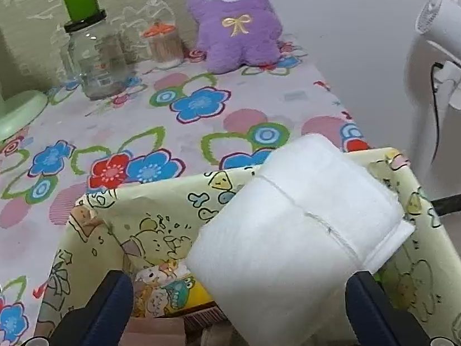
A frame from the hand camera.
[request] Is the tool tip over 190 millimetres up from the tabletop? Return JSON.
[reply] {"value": false}
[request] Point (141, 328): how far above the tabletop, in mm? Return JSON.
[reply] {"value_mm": 53}
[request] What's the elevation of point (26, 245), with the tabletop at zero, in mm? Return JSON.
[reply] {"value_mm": 0}
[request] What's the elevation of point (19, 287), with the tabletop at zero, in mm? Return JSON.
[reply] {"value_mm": 0}
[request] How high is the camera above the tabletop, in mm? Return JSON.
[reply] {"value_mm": 220}
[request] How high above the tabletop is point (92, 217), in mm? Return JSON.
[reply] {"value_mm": 90}
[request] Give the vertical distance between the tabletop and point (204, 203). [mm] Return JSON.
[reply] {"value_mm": 85}
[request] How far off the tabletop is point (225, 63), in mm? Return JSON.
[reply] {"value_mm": 17}
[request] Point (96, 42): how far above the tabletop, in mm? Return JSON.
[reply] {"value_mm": 96}
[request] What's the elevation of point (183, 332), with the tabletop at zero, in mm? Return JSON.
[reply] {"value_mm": 52}
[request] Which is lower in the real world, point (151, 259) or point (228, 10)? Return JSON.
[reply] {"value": "point (151, 259)"}
